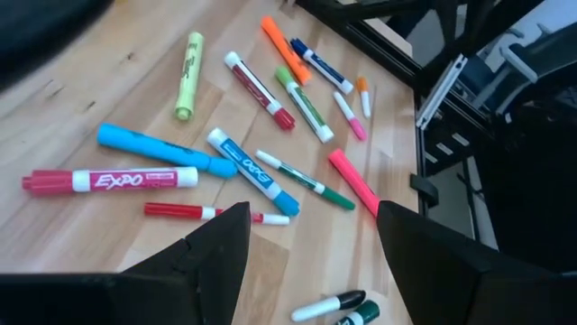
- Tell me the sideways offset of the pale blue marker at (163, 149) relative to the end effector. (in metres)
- Left 0.124 metres
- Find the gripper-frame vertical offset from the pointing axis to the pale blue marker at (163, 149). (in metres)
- Down 0.020 metres
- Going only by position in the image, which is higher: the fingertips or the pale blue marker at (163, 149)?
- The pale blue marker at (163, 149)
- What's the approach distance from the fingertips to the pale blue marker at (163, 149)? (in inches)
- ~6.0 inches
